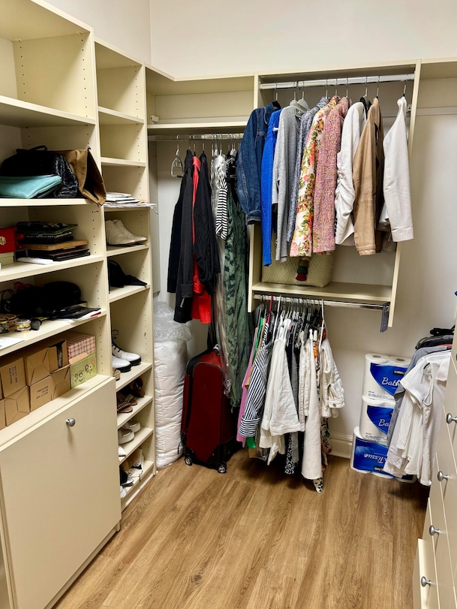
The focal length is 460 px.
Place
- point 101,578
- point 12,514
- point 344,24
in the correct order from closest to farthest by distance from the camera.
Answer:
point 12,514 → point 101,578 → point 344,24

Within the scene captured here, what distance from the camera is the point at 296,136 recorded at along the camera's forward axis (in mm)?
2201

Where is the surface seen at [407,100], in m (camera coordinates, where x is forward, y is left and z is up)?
(2.40, -0.94, 1.07)

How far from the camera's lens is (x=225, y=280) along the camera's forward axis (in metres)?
2.55

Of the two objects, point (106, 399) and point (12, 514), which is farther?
point (106, 399)

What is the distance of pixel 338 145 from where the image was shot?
82.1 inches

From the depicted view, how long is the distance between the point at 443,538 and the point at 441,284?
1528mm

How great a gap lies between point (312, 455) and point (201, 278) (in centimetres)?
115

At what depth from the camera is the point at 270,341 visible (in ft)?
8.25

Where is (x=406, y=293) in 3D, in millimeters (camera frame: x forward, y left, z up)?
(2604, -1018, 60)

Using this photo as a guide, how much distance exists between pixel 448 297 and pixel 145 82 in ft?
6.65

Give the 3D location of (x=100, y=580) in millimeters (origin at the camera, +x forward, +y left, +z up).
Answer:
(1968, 558, -1198)

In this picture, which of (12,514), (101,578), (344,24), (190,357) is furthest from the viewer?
(190,357)

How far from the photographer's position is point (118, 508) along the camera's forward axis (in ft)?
7.21

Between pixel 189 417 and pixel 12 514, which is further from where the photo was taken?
pixel 189 417

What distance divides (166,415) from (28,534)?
1146mm

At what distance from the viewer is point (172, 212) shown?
2.97m

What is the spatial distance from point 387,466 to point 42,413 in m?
1.75

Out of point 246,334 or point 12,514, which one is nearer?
point 12,514

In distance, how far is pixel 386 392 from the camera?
2.59m

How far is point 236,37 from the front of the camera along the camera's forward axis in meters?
2.64

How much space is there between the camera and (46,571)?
1.73m

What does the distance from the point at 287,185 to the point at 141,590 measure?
1921 mm
